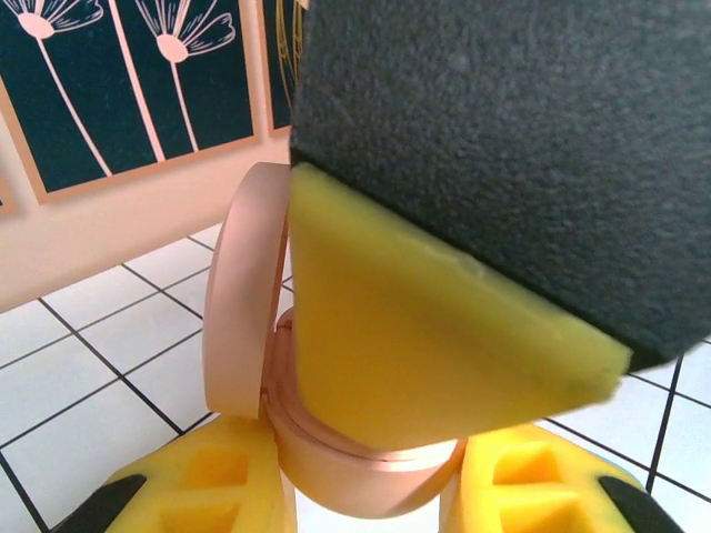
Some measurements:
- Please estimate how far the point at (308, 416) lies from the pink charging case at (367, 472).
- 1.3 centimeters
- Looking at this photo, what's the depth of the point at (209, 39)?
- 59.0 centimeters
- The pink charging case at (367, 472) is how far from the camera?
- 6.7 centimeters
